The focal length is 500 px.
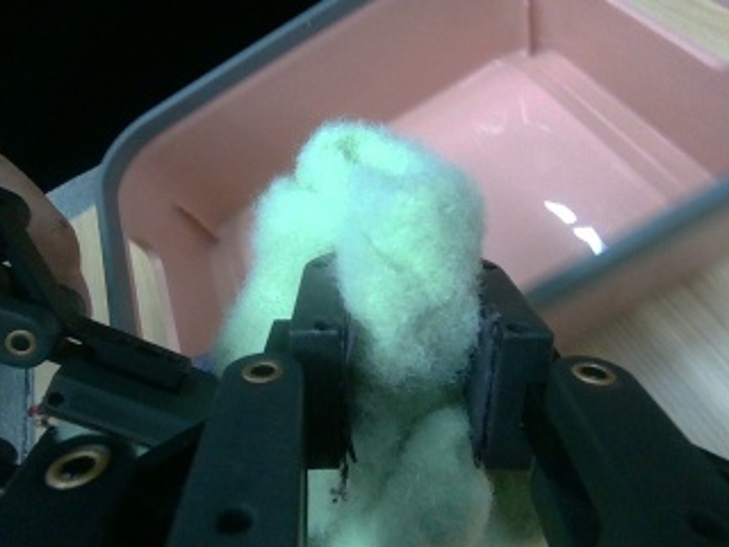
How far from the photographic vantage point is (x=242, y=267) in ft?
0.986

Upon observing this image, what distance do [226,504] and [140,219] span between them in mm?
239

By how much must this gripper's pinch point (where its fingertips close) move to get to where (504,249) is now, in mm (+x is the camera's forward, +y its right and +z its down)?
(137, 64, -18)

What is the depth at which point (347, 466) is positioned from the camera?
82 millimetres

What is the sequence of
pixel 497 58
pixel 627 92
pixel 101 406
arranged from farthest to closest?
pixel 497 58 > pixel 627 92 > pixel 101 406

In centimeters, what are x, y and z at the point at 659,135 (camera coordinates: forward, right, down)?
(25.0, 14.7, -6.9)

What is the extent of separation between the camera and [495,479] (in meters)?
0.080

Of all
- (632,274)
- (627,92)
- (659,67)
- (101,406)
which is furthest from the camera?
(627,92)

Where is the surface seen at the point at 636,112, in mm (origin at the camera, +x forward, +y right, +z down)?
(258, 140, -83)

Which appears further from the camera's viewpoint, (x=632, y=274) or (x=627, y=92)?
(x=627, y=92)

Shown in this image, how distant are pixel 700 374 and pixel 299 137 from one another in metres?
0.233

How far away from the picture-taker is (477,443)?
80mm

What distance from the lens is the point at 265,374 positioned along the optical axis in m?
0.070

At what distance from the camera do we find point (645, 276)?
18.9 cm

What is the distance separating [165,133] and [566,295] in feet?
0.719

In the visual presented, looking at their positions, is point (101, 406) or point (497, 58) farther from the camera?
point (497, 58)

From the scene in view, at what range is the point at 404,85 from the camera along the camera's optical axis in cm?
29.7

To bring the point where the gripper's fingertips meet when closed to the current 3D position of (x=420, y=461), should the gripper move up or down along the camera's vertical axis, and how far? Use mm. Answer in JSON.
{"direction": "down", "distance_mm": 23}

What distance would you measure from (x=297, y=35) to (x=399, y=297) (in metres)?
0.220

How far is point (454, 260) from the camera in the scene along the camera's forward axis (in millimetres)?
82

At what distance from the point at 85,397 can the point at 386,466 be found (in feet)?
0.184

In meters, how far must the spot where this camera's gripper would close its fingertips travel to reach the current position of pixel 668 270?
0.141

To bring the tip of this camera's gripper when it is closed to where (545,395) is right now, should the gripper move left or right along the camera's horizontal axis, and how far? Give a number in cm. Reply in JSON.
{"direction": "right", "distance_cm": 2.1}

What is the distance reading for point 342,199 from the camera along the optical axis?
88 millimetres

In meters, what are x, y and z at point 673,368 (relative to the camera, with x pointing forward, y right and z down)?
(0.203, 0.125, 0.038)

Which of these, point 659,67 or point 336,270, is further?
point 659,67
